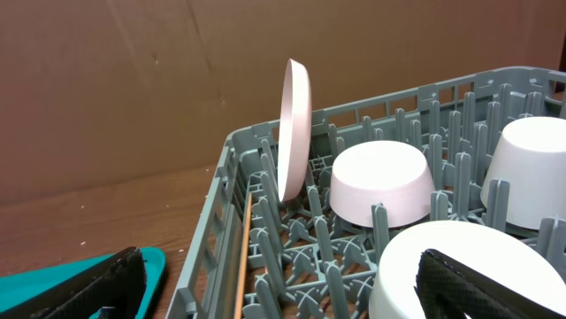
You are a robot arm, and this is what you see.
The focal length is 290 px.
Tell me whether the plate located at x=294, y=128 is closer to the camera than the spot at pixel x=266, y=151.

yes

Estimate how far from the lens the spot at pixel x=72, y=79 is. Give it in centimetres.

around 58.2 cm

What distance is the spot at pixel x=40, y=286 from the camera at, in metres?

around 0.399 m

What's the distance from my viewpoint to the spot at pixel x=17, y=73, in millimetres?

around 580 mm

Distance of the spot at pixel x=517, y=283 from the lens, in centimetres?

around 15.6 cm

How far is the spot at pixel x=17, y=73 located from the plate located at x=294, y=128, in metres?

around 0.640 m

